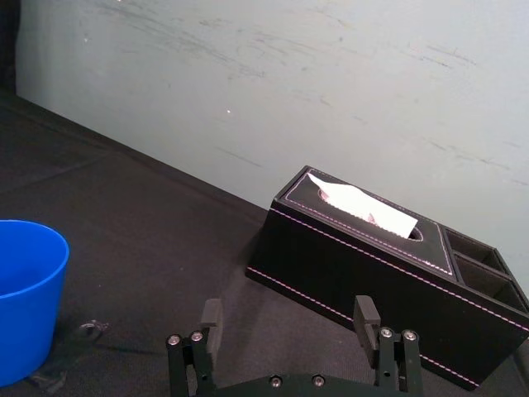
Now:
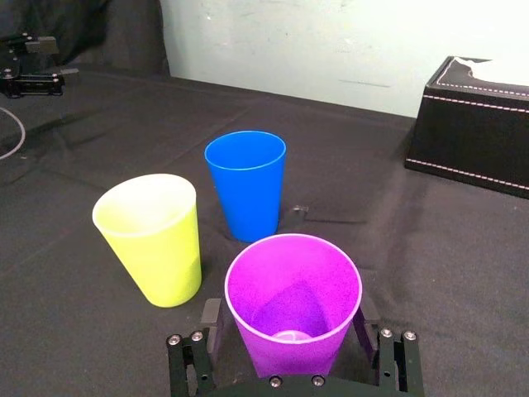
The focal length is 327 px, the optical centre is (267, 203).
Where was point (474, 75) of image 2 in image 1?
[322, 196]
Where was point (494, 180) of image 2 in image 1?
[326, 307]
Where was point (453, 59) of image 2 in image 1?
[307, 172]
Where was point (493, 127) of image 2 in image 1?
[329, 257]
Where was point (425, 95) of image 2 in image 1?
[272, 208]
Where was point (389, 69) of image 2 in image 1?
[263, 149]
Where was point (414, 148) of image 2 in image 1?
[256, 258]
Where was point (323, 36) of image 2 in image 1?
[206, 100]
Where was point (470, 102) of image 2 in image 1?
[312, 227]
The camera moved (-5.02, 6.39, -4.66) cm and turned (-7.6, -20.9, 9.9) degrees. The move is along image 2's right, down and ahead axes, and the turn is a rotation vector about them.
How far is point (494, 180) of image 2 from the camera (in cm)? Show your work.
In image 1: (326, 307)
Lens distortion: small
With the camera's turn undone = (326, 307) rotated by (7.6, 20.9, -9.9) degrees = (476, 249)
Parallax in y = 249 − 180 = 69 px
Pixels from centre = 249 − 203 = 46 px
Depth = (focal length × move down − pixels from centre × move ahead) ÷ parallax = (327 × 6.39 − 46 × (-4.66)) ÷ 69 = (2089.53 − (-214.36)) ÷ 69 = 2303.89 ÷ 69 = 33.4 cm
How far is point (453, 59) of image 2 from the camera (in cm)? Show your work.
In image 1: (307, 172)
Lens distortion: small
With the camera's turn undone = (307, 172) rotated by (7.6, 20.9, -9.9) degrees = (431, 102)
Parallax in y = 102 − 59 = 43 px
Pixels from centre = 102 − 203 = -101 px
Depth = (focal length × move down − pixels from centre × move ahead) ÷ parallax = (327 × 6.39 − (-101) × (-4.66)) ÷ 43 = (2089.53 − 470.66) ÷ 43 = 1618.87 ÷ 43 = 37.6 cm
